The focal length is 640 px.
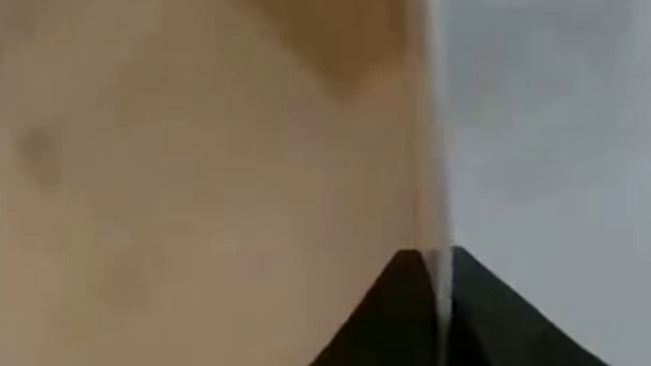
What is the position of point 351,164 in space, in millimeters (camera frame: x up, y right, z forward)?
(4, 6, 136)

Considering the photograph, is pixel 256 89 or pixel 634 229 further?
pixel 634 229

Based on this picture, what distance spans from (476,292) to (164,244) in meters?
0.078

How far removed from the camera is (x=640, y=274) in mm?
160

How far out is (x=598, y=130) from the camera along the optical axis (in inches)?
5.53

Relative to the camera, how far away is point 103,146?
0.422ft

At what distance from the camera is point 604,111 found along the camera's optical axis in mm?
138

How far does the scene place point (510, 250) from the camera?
0.499 ft

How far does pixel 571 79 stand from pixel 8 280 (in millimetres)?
129

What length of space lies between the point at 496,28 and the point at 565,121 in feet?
0.092

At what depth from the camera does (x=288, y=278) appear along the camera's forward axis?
147 millimetres

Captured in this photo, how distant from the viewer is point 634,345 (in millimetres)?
169

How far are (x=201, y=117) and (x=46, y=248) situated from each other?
0.045 meters

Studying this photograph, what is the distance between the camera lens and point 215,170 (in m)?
0.133

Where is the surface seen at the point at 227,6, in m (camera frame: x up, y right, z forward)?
(0.033, -0.018, 0.118)

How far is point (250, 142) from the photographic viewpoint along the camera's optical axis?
5.16 inches

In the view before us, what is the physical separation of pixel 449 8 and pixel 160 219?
0.243 ft

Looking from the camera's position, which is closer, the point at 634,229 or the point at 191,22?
the point at 191,22

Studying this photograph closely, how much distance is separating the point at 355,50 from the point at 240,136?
0.029 m

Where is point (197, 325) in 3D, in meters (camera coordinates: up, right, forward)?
(-0.033, -0.030, 0.151)
